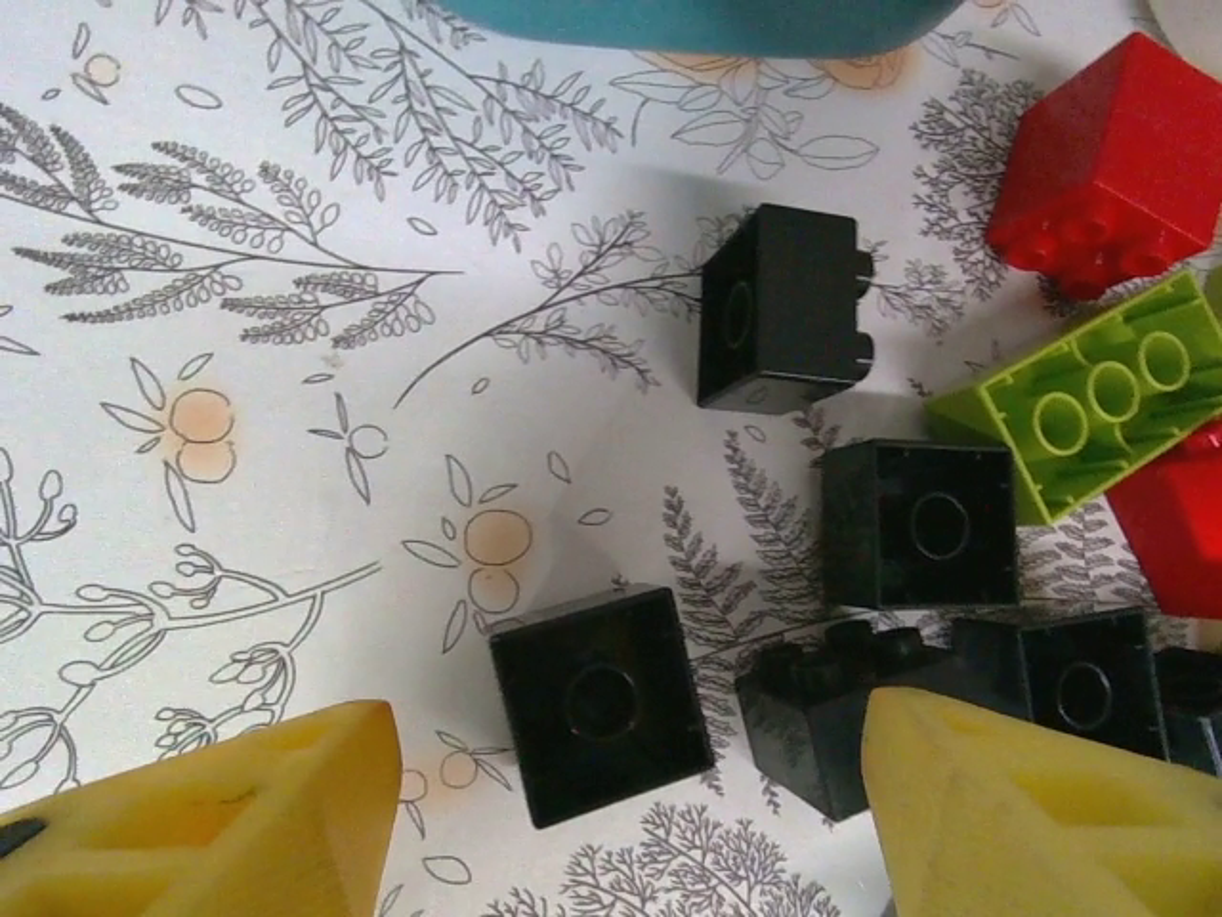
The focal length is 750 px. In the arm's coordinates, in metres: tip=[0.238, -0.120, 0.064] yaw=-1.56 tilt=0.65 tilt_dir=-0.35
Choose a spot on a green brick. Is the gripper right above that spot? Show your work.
Green brick: at (1114, 392)
Spot straight below the gripper: (582, 694)
Gap right in the image ≈ 0.118 m
Gap up in the image ≈ 0.057 m
Image right, in the arm's axes = (cos(yaw), sin(yaw)) = (cos(-1.56), sin(-1.56)) = (0.011, -1.000)
Image up, in the arm's axes = (-sin(yaw), cos(yaw)) = (1.000, 0.011)
Move = gap right × image right + gap up × image up = 0.118 × (0.011, -1.000) + 0.057 × (1.000, 0.011) = (0.058, -0.117) m
New position = tip + move = (0.238, -0.120) + (0.058, -0.117) = (0.296, -0.237) m
Distance to move = √(0.058² + (-0.117)²) = 0.131 m
Lined up (within 0.02 m)? 0.131 ≥ 0.02, so no
